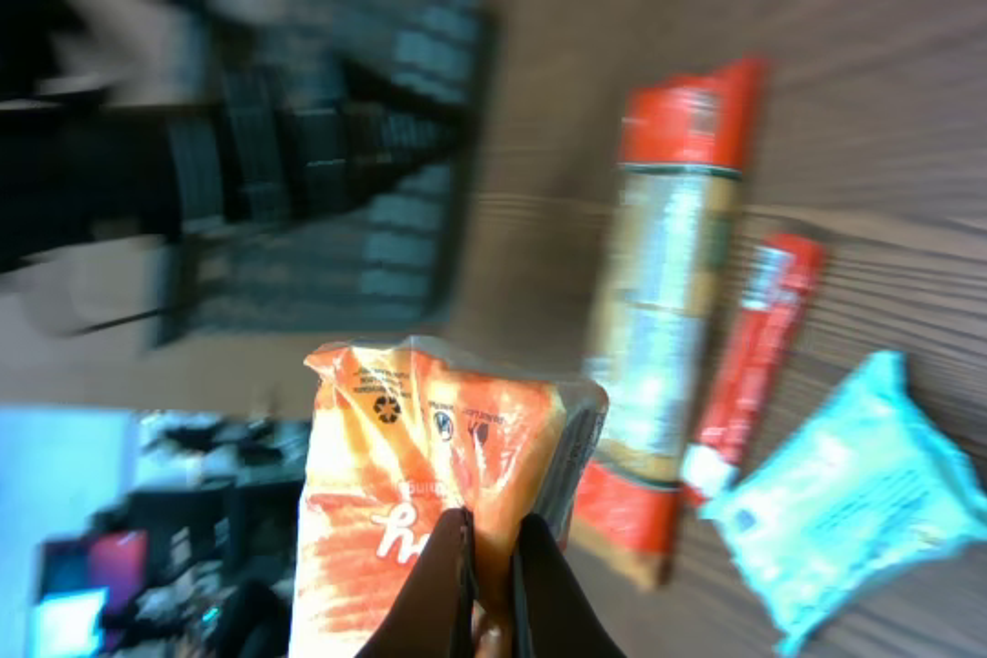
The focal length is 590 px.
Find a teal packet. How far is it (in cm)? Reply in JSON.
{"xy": [863, 503], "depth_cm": 24.4}
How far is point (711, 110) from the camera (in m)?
0.323
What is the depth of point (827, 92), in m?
0.299
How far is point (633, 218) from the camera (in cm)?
35.8
